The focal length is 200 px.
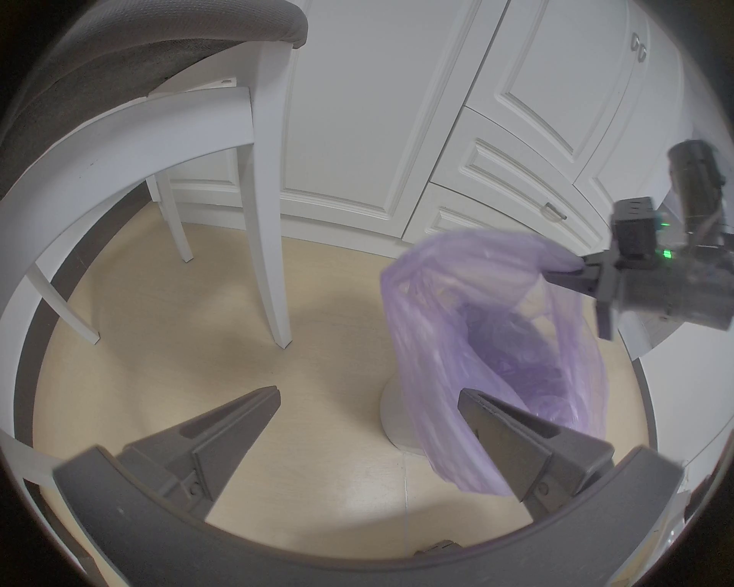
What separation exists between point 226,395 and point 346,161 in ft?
1.721

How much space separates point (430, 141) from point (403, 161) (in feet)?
0.238

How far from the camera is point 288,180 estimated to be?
0.415 metres

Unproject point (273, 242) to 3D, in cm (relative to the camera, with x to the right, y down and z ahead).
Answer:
(-9.3, -5.2, 18.2)

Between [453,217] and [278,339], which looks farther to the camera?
[453,217]

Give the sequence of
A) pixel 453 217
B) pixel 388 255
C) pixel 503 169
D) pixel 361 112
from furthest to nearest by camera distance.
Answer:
pixel 388 255 → pixel 453 217 → pixel 503 169 → pixel 361 112

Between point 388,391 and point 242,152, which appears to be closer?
point 242,152

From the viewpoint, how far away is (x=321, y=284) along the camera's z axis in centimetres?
49.3

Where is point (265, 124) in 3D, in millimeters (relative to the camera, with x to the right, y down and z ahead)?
(-68, -114, 98)

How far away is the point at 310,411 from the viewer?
1.025ft

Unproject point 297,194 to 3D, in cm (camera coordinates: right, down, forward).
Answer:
(-17.3, -24.7, 44.5)

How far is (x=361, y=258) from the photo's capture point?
59.0 cm

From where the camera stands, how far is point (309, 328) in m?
0.411

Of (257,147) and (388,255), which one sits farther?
(388,255)

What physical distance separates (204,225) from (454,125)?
2.413 ft

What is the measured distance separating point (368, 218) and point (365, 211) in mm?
23

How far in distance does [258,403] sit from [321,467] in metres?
0.292

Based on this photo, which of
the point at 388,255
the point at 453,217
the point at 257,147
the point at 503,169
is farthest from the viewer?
the point at 388,255

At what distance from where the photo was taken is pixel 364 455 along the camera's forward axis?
28.2 cm

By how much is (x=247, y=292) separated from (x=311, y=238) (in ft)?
0.805

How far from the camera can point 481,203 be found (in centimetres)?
43.8

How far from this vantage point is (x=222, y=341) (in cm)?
33.9

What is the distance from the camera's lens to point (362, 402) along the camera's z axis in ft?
1.131
